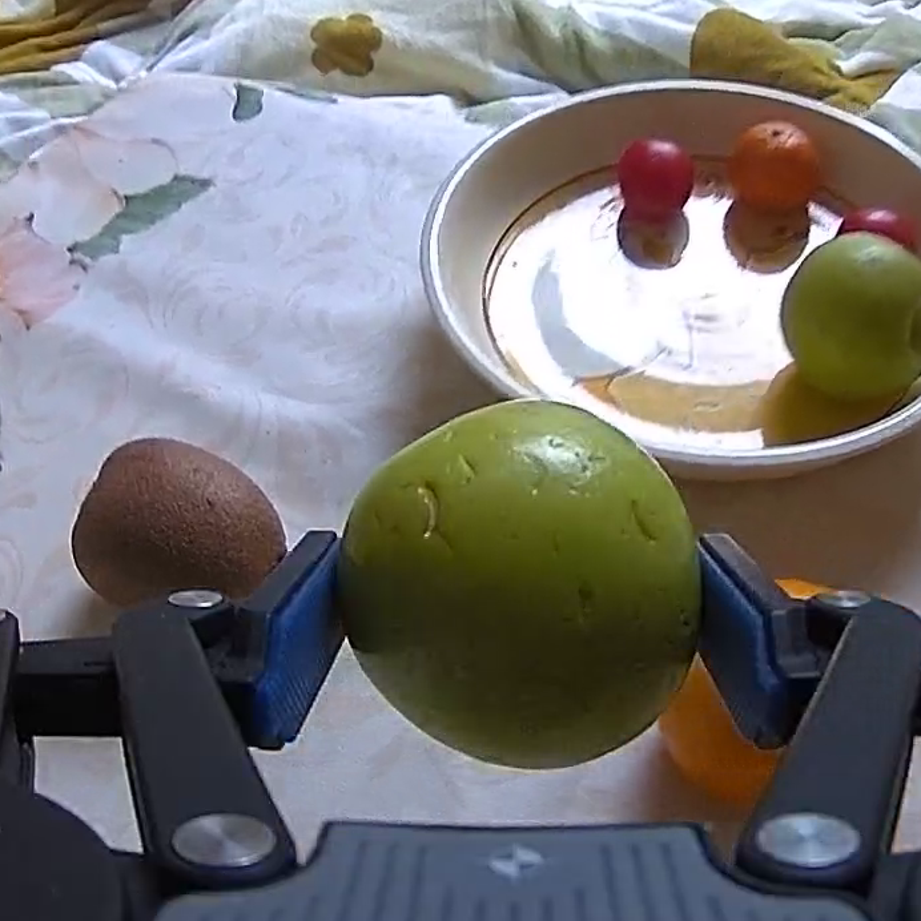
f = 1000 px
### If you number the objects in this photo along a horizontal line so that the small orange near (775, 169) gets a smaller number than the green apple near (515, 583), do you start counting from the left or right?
Right

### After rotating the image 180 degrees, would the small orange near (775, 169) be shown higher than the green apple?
No

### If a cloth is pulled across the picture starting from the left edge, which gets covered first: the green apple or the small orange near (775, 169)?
The green apple

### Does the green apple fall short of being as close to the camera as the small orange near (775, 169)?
No

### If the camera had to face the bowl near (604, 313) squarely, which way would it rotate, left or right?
Right

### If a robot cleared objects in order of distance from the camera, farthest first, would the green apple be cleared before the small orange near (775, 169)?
No

